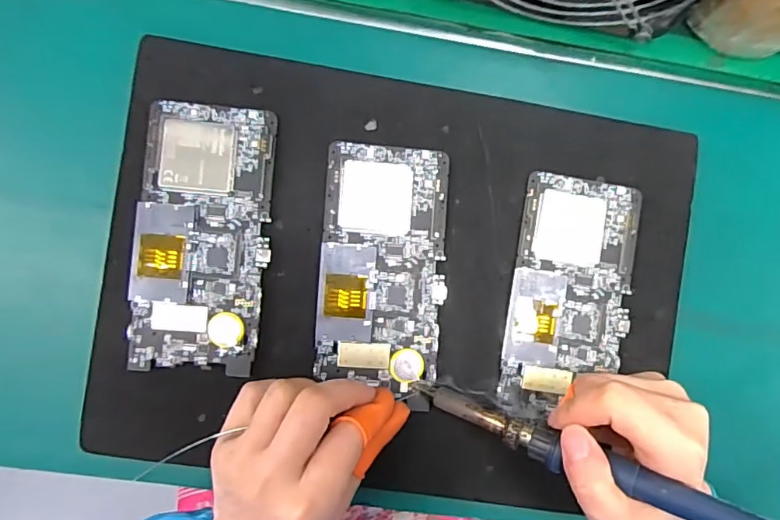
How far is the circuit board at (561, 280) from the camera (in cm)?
31.2
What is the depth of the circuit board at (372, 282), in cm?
30.2
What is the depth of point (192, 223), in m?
0.290
